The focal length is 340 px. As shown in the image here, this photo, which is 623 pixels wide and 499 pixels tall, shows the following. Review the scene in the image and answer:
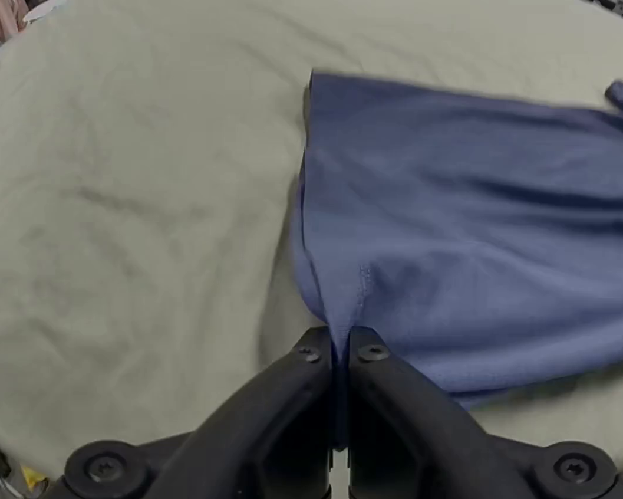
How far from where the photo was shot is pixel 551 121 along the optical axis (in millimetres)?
246

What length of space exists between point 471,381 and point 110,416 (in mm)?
191

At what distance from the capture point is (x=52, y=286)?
0.186 meters

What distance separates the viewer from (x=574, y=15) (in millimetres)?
536

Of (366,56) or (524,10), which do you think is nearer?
(366,56)

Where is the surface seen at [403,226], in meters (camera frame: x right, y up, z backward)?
(0.053, 0.013, -0.189)

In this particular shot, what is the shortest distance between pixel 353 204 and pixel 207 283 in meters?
0.100

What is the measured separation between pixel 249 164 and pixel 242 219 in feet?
0.158

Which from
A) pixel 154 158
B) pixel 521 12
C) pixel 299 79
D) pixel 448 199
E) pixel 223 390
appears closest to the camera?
pixel 223 390

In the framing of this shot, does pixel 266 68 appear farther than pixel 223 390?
Yes

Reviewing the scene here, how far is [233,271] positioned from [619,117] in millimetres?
433

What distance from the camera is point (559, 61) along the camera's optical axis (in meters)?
0.366

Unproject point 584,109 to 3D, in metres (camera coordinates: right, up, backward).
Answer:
(0.303, 0.141, -0.263)

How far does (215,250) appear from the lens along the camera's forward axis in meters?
0.207

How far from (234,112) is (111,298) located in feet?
0.600

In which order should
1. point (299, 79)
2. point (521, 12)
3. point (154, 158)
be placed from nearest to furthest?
1. point (154, 158)
2. point (299, 79)
3. point (521, 12)

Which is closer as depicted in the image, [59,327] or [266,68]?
[59,327]

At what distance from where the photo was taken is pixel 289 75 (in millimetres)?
301

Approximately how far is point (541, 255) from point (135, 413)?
0.840 feet

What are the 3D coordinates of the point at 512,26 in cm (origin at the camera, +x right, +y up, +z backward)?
(35.6, 38.1, -42.3)

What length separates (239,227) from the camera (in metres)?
0.215

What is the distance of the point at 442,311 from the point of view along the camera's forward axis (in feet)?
0.522

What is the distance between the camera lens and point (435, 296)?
0.163m
